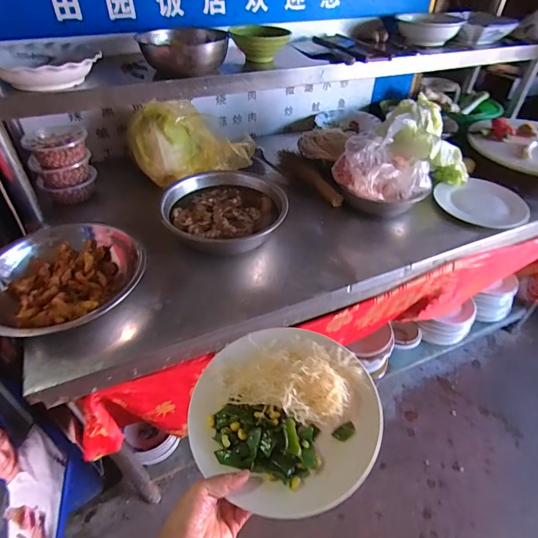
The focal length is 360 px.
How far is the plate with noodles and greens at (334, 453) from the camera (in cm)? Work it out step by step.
Opposite edges: (187, 422), (384, 422)
Real size ≈ 26.0 cm
Size in pixels = 384 − 187 = 197 px
Distance from the camera = focal length × real size ÷ size in pixels = 360 × 26.0 ÷ 197 = 47.5 cm
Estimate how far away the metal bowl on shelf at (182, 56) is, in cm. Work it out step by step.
Opposite edges: (135, 38), (229, 38)
Real size ≈ 24.6 cm
Size in pixels = 229 − 135 = 94 px
Distance from the camera = focal length × real size ÷ size in pixels = 360 × 24.6 ÷ 94 = 94.2 cm
